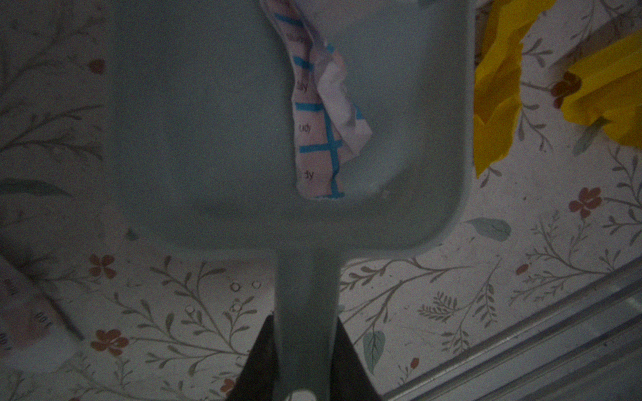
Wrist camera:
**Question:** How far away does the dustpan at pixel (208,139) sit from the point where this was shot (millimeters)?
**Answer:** 98 mm

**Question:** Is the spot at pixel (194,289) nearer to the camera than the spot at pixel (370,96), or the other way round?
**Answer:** the spot at pixel (370,96)

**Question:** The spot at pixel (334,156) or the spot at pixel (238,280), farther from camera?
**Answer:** the spot at pixel (238,280)

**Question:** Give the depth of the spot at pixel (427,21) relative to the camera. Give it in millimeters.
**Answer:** 99 mm

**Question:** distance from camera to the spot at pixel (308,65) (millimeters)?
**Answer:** 96 mm

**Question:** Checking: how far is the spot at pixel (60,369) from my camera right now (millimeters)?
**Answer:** 134 mm

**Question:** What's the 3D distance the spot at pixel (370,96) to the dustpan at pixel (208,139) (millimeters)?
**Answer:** 74 mm

